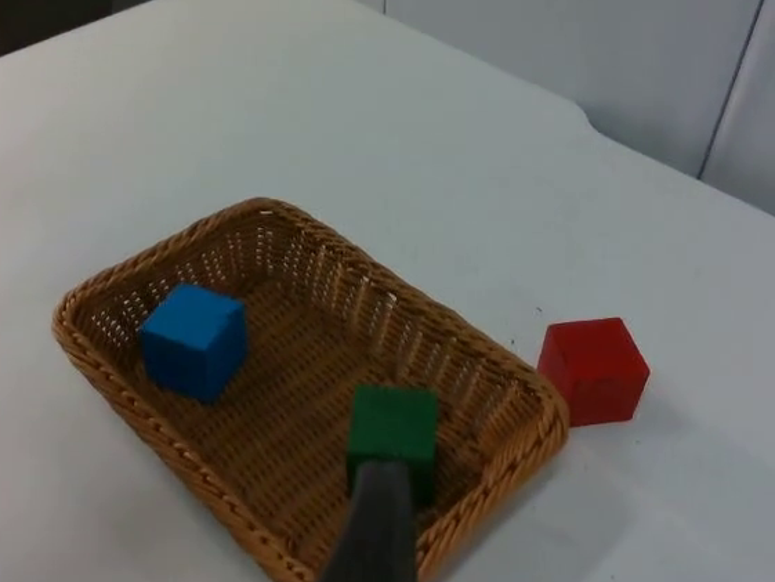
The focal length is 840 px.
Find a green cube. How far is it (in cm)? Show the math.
Position in the image: (393, 418)
Opposite edges: (349, 443), (434, 447)
Span in pixels = √((434 − 349)² + (447 − 443)²) = 85 px
Actual span ≈ 4.7 cm
Distance from the camera = focal length × actual span / span in pixels = 840 × 4.7 / 85 = 46.4 cm
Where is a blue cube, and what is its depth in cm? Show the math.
Position in the image: (192, 338)
Opposite edges: (174, 391), (211, 292)
Span in pixels = √((211 − 174)² + (391 − 292)²) = 106 px
Actual span ≈ 6.9 cm
Distance from the camera = focal length × actual span / span in pixels = 840 × 6.9 / 106 = 54.7 cm
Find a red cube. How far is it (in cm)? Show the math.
Position in the image: (591, 361)
Opposite edges: (587, 321), (599, 421)
Span in pixels = √((599 − 587)² + (421 − 321)²) = 101 px
Actual span ≈ 6.5 cm
Distance from the camera = focal length × actual span / span in pixels = 840 × 6.5 / 101 = 54.1 cm
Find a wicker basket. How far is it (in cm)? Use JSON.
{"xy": [335, 321], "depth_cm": 59.3}
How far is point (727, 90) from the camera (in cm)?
70.1
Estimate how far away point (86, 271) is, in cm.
65.4
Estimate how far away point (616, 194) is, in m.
0.726
